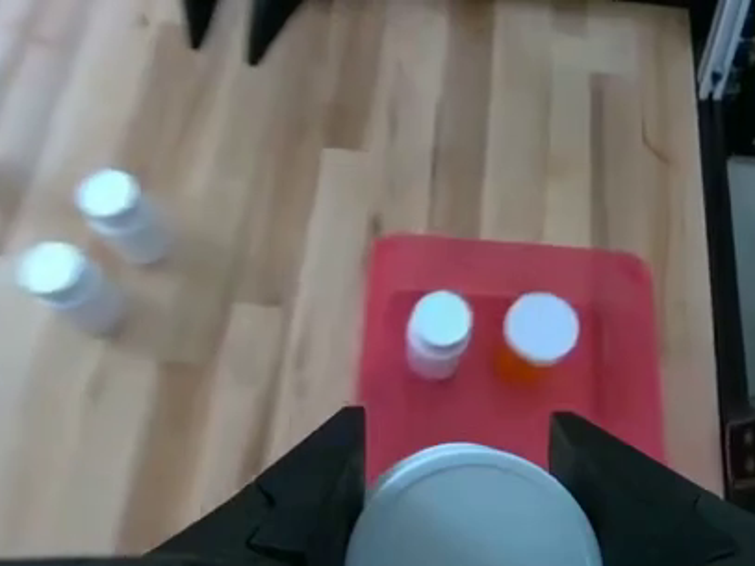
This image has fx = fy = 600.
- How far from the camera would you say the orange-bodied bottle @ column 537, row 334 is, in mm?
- 370 millimetres
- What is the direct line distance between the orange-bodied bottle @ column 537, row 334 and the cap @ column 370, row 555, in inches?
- 12.0 inches
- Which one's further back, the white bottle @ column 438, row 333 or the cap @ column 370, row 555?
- The white bottle
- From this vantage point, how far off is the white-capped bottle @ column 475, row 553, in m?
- 0.079 metres
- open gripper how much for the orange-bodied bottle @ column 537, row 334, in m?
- 0.045 metres
